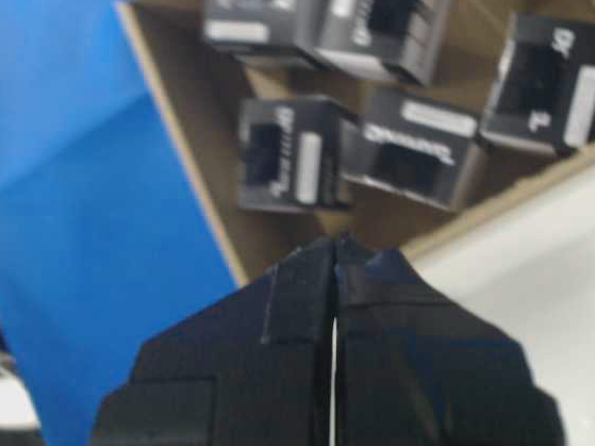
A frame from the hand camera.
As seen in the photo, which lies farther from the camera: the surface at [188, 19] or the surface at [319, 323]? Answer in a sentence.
The surface at [188, 19] is deeper.
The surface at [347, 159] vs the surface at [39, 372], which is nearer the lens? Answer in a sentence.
The closer one is the surface at [347, 159].
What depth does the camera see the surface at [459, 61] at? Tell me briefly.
Looks like 0.379m.
